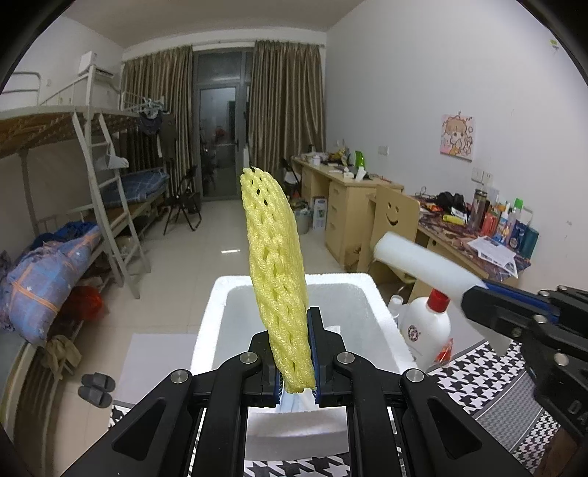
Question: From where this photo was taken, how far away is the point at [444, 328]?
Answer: 21.6 cm

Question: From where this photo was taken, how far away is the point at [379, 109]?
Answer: 182.8 cm

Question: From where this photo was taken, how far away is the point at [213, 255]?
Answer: 206.4 cm

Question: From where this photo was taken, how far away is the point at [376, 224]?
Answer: 124.4 cm

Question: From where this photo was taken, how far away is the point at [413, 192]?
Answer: 162.9 cm

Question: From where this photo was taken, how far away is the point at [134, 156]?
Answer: 266.0 cm

